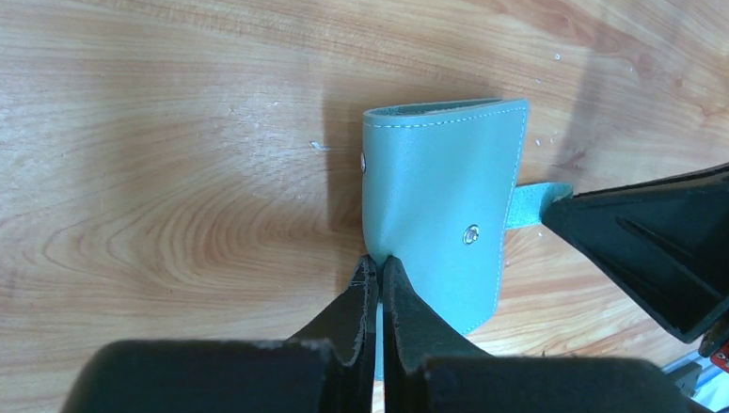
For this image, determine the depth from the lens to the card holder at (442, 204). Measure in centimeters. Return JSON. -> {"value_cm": 14.8}
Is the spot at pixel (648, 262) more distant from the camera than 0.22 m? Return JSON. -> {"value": false}
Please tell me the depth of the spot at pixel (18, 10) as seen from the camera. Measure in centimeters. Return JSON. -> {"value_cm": 9.4}
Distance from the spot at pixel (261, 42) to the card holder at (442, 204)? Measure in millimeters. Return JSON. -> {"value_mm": 80}
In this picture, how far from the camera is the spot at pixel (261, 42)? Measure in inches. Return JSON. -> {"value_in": 4.8}
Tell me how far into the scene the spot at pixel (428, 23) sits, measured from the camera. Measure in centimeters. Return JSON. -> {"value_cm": 14.7}
